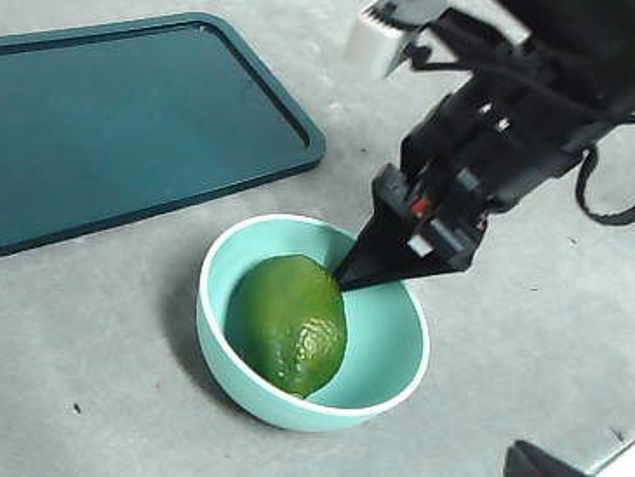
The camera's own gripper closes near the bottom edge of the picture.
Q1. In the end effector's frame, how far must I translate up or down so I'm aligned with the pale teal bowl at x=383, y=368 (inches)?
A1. 4.6 in down

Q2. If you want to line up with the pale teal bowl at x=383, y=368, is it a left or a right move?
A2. right

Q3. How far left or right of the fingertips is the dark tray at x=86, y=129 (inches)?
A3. 3.3 in to the left

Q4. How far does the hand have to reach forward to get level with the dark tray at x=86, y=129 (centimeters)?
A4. 39.0 cm

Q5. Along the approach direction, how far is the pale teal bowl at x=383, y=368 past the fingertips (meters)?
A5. 0.265 m

